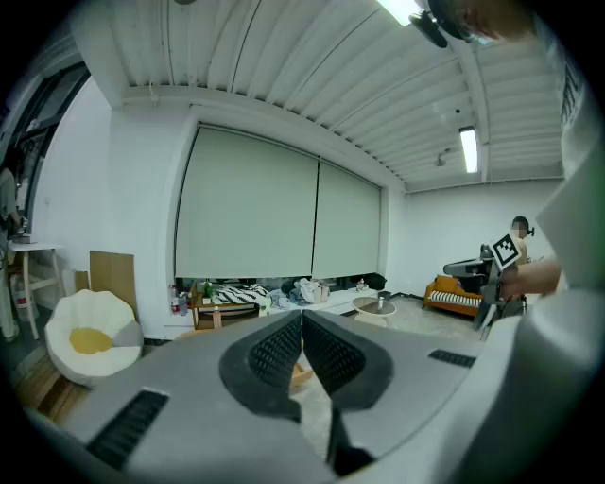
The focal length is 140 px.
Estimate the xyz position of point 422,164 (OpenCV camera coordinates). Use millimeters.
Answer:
(2398, -1565, 2161)

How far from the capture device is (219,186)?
1.454m

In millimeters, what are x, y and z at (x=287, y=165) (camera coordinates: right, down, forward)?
(-197, -1058, 1847)

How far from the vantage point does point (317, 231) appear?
2.118m

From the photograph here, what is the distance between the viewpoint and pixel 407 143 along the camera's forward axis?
175.1 centimetres

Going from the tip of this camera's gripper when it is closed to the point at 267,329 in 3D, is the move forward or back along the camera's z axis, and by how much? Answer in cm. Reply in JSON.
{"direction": "back", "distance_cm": 3.2}

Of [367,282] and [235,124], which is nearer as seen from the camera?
[235,124]

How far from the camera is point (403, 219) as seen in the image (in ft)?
10.431

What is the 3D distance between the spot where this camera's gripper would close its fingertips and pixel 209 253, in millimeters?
1684

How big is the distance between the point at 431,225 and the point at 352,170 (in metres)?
2.401

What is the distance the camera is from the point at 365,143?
202.3 cm

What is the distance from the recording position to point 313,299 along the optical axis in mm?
1865

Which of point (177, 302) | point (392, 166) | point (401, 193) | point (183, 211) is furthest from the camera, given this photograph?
point (401, 193)

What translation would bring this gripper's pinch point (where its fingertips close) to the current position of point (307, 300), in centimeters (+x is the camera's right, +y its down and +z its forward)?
(6.6, 71.5, 170.6)

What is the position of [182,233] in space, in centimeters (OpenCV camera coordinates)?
(-128.4, -8.8, 128.9)

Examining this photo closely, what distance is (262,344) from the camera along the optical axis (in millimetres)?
66

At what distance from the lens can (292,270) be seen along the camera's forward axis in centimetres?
194.3

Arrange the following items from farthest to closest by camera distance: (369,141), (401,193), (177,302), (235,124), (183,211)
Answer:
1. (401,193)
2. (369,141)
3. (235,124)
4. (183,211)
5. (177,302)

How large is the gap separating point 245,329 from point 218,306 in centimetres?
125.5

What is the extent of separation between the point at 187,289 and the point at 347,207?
9.079 ft

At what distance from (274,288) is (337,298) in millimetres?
1006

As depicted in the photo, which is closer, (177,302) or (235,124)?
(177,302)

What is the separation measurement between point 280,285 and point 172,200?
6.160ft

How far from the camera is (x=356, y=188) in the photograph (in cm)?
255.4

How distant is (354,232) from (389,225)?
0.995m

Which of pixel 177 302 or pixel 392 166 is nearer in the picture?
pixel 177 302

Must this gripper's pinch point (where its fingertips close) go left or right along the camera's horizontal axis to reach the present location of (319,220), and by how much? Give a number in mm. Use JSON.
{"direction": "right", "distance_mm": 248}
